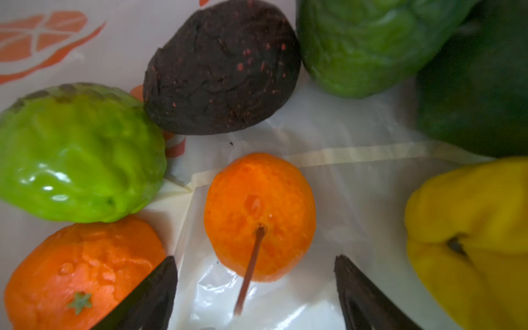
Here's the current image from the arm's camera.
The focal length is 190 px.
Q1. For alignment with the dark avocado at column 222, row 73, what lateral step should the arm take? Reply in plain English.
A1. My estimate is 1.3 centimetres left.

Q2. Which is nearer the fingertip pads, the plastic bag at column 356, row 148 or the orange at column 259, row 194? Reply in plain English.
A2. The orange is the nearer one.

Q3. Report the dark avocado at column 222, row 73's offset above or below the gripper's aim line in the gripper frame. Reply in plain English.
A3. Nudge it 8.3 centimetres up.

